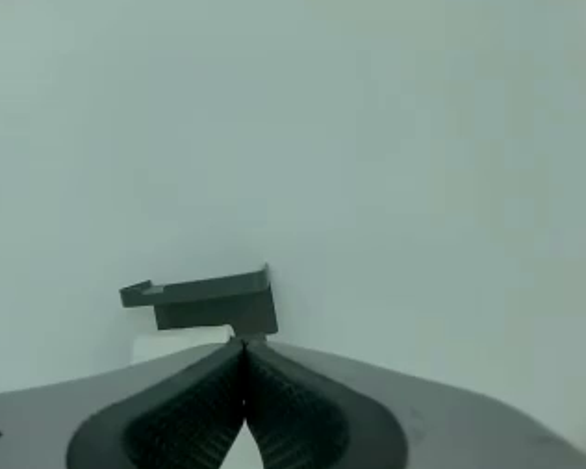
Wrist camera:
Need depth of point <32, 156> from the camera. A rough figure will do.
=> ~38 cm
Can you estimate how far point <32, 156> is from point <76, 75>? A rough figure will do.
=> ~19 cm
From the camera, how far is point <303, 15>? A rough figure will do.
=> ~42 cm
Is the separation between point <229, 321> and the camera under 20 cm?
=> No
